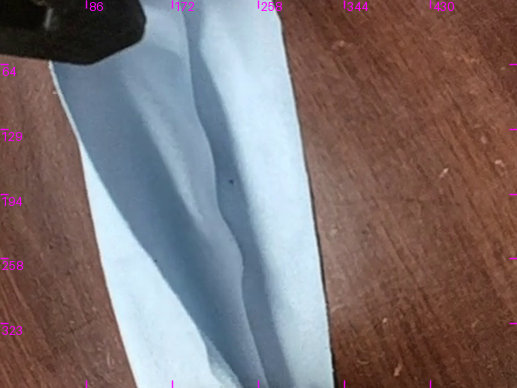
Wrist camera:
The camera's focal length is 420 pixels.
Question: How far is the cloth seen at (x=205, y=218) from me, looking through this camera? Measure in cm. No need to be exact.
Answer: Measured from the camera, the cloth seen at (x=205, y=218) is 9 cm away.

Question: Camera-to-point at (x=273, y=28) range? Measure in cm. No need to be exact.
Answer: The photo places the point at (x=273, y=28) at a depth of 9 cm.

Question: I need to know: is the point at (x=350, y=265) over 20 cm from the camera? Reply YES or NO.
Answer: NO

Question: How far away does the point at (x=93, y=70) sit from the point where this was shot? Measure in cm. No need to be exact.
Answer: The z-distance from the camera to the point at (x=93, y=70) is 9 cm.

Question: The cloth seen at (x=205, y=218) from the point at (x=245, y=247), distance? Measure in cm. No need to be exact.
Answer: The real-world distance between the cloth seen at (x=205, y=218) and the point at (x=245, y=247) is approximately 1 cm.

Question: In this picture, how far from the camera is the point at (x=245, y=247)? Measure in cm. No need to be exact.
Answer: From the look of it, the point at (x=245, y=247) is 10 cm from the camera.

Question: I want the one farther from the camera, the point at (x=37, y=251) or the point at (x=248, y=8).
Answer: Between the point at (x=37, y=251) and the point at (x=248, y=8), the greater distance from the camera belongs to the point at (x=37, y=251).

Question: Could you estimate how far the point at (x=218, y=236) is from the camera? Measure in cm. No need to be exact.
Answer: The distance from the camera to the point at (x=218, y=236) is 9 cm.

